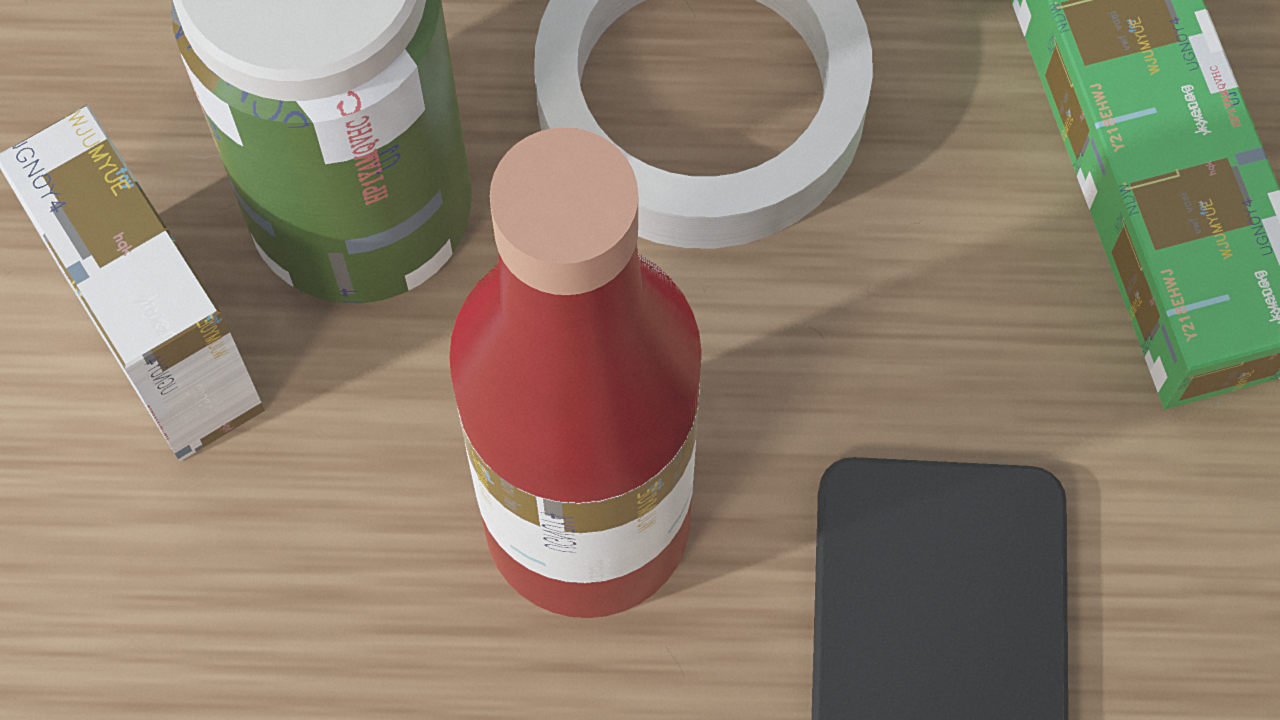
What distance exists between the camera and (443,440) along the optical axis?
2.344 feet

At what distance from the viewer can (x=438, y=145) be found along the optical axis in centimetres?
66.2

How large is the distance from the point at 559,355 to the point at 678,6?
258mm

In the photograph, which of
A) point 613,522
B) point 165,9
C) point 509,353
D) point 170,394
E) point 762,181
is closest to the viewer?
point 509,353

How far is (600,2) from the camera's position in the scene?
0.741 m

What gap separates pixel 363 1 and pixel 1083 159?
0.244 m

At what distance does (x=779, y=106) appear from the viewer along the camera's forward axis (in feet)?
2.467

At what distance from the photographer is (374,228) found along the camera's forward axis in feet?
2.213

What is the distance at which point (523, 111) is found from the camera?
751 mm

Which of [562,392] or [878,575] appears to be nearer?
[562,392]

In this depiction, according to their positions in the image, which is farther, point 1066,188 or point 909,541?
point 1066,188

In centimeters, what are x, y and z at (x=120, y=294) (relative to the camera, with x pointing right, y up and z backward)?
(-13.7, 1.7, -64.2)

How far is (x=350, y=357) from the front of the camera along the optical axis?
2.373ft

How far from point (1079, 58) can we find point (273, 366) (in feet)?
0.840

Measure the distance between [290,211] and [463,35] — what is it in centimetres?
12.2

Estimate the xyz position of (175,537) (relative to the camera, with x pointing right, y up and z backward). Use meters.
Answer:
(-0.135, -0.052, -0.704)

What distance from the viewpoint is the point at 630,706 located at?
687mm
